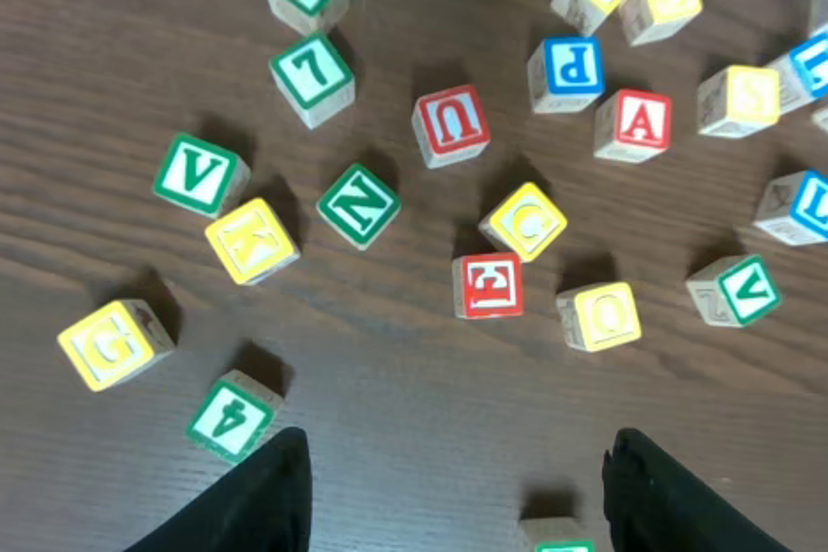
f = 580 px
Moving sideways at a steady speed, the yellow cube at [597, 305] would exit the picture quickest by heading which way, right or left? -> right
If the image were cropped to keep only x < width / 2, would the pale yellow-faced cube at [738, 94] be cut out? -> yes
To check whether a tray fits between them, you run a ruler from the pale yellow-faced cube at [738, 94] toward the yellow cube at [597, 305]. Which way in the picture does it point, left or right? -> left
